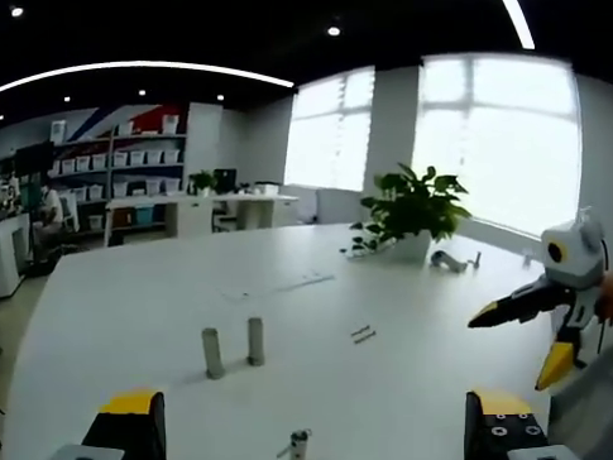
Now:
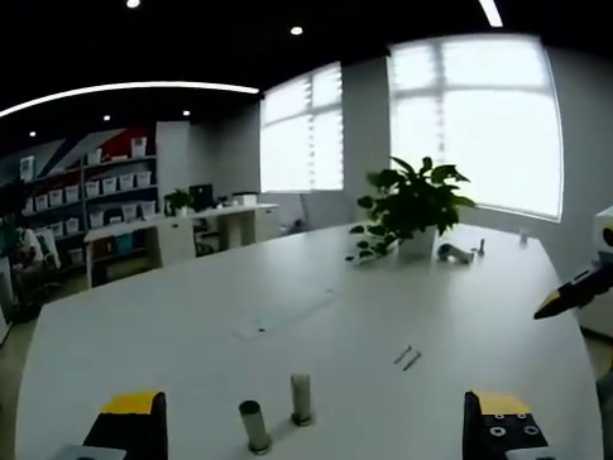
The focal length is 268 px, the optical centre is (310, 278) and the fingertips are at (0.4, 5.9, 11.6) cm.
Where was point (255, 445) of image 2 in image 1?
[212, 373]
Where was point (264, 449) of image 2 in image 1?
[219, 376]
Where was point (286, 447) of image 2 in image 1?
[238, 379]
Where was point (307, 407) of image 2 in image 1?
[260, 350]
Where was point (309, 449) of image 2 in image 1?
[254, 383]
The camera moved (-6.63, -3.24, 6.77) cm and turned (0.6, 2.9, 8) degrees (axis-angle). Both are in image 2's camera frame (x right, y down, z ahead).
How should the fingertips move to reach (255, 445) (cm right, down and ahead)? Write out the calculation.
Match in image 1: (212, 373)
Lens distortion: too large to triangulate
Estimated depth ≈ 22.5 cm
Right of the camera ≈ -5.5 cm
Down from the camera ≈ 16.6 cm
From the fingertips = (right, down, depth) - fingertips = (-5.5, 16.6, 22.5) - (0.4, 5.9, 11.6) = (-5.9, 10.7, 10.9) cm
Between the fingers? no
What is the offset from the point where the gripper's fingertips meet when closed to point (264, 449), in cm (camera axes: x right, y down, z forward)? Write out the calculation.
Match in image 1: (219, 376)
Lens distortion: too large to triangulate
Estimated depth ≈ 23.0 cm
Right of the camera ≈ -4.7 cm
Down from the camera ≈ 17.4 cm
From the fingertips = (right, down, depth) - fingertips = (-4.7, 17.4, 23.0) - (0.4, 5.9, 11.6) = (-5.1, 11.5, 11.4) cm
Between the fingers? no
